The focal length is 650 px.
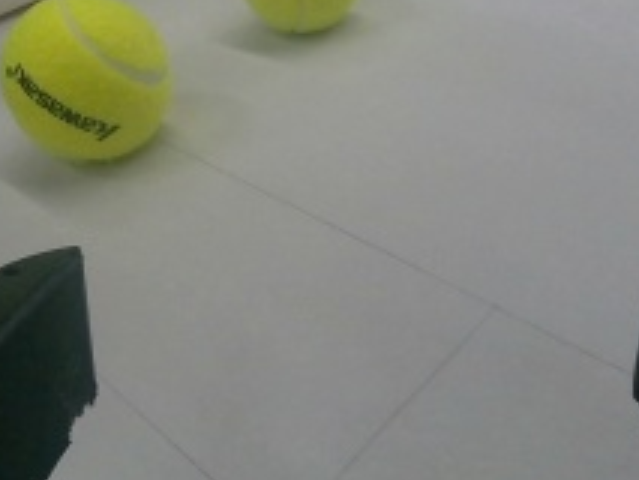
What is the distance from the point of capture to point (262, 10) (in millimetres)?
337

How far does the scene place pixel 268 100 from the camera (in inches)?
11.97

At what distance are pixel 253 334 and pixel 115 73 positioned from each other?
0.116 m

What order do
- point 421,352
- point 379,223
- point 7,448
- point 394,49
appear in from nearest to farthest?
point 7,448 → point 421,352 → point 379,223 → point 394,49

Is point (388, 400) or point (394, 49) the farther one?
point (394, 49)

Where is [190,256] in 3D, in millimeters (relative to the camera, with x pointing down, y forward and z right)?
(6, 226, -45)

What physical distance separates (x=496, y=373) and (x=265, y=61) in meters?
0.215

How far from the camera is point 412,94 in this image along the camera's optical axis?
29.6cm

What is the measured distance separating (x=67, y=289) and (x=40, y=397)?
1.6cm

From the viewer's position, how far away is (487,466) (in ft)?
0.519

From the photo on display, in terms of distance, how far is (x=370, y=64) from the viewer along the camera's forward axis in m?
0.322

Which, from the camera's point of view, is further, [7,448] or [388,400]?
[388,400]

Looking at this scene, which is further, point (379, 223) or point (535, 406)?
point (379, 223)

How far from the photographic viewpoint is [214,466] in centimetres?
16.4

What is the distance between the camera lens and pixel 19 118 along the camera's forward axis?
0.814 ft

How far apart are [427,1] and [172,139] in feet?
0.586

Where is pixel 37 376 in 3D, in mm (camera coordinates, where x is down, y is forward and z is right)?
(17, 79, -35)

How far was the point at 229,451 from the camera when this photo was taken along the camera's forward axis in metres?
0.167

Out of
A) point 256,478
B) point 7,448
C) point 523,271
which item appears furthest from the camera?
point 523,271

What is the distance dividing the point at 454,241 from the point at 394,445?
81 mm

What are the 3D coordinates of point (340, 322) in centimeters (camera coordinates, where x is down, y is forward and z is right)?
(2.5, 19.7, 0.6)

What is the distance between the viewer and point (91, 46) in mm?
238

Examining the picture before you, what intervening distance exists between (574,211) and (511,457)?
0.101 meters
